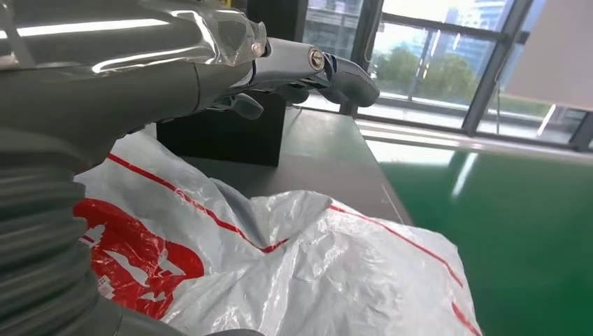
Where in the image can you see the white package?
(294, 266)

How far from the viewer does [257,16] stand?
1.041ft
